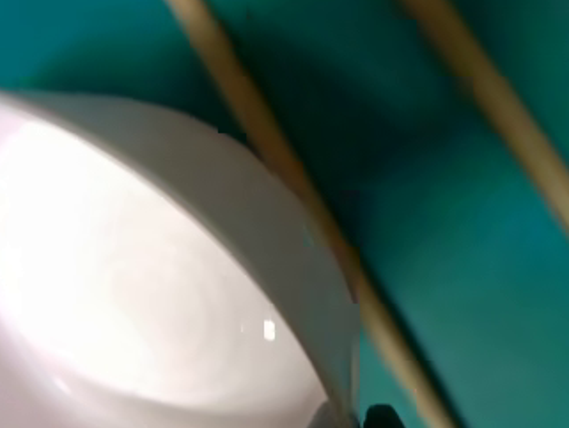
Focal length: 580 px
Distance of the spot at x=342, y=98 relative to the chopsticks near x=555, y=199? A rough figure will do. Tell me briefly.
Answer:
Around 53 mm.
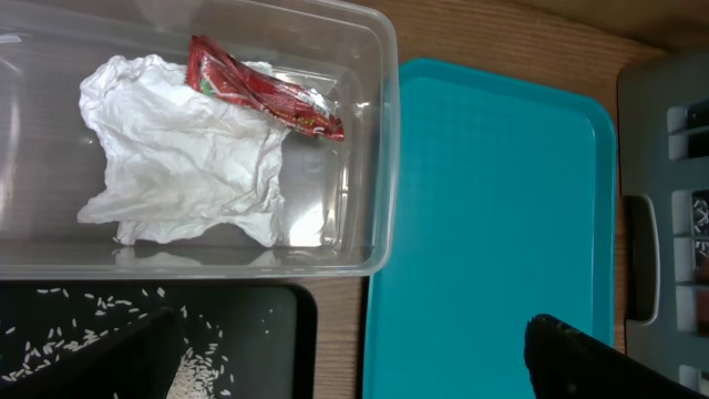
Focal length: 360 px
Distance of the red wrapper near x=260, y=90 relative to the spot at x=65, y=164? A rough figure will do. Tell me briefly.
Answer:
Around 161 mm.
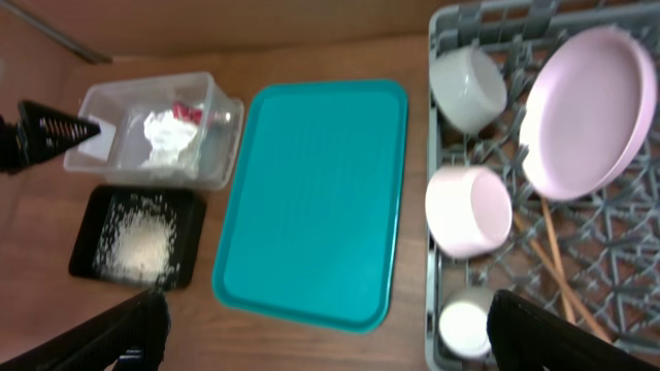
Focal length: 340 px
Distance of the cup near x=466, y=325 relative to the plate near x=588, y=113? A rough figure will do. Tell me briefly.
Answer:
Around 269 mm.
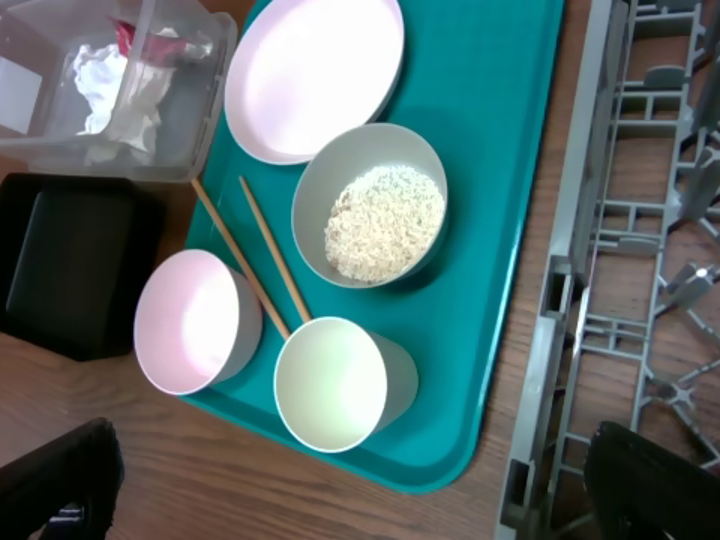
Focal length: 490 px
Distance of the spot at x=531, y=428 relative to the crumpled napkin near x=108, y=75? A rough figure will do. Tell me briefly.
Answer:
Around 571 mm.
